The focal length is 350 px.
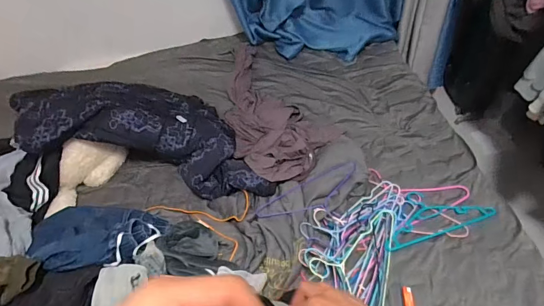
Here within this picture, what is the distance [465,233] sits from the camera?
3.526 ft

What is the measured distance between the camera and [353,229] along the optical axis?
3.485 ft

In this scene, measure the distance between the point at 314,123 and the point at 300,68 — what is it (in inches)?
14.03

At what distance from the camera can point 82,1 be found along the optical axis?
5.904ft

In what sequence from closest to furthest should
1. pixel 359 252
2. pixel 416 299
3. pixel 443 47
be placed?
pixel 416 299
pixel 359 252
pixel 443 47

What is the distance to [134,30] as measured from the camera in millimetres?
2064

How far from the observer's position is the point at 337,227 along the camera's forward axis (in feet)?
3.539

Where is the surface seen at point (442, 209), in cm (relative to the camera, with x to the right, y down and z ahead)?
(54.3, 18.1, 112.6)

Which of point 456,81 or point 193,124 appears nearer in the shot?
point 193,124

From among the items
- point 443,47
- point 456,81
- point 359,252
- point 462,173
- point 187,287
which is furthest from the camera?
point 456,81

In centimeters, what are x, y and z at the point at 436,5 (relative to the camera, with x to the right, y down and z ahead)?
(75.1, -67.7, 161.3)

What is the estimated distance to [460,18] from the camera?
181.9cm

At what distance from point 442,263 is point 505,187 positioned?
0.941 m

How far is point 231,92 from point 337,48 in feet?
1.802

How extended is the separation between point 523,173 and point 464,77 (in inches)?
24.78

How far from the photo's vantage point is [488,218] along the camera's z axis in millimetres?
1090

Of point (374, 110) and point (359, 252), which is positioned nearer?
point (359, 252)

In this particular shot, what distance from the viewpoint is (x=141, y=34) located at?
6.890 ft

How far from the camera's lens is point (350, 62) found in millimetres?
1586

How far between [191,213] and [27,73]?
135.1 cm

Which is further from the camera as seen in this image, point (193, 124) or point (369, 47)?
point (369, 47)

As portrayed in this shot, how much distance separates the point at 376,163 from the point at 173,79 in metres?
1.112

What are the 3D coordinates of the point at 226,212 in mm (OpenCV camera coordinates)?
(-144, 188, 1113)
